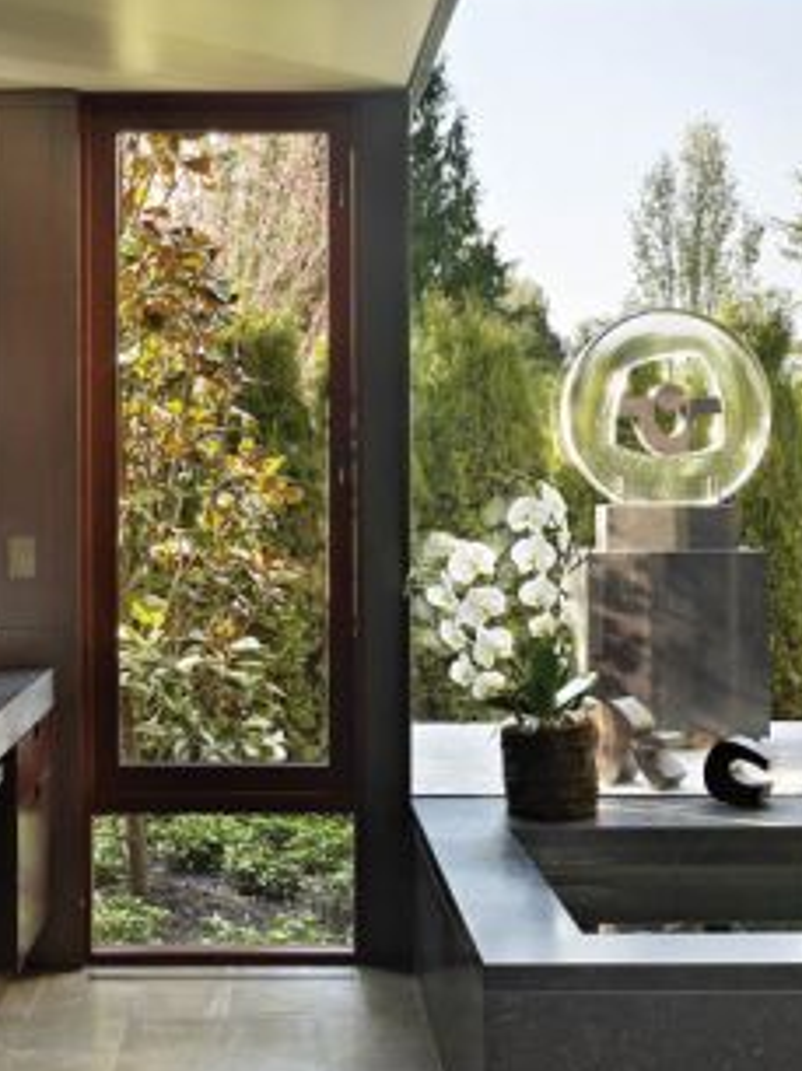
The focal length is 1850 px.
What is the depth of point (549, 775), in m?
4.531
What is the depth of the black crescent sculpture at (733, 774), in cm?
457.8
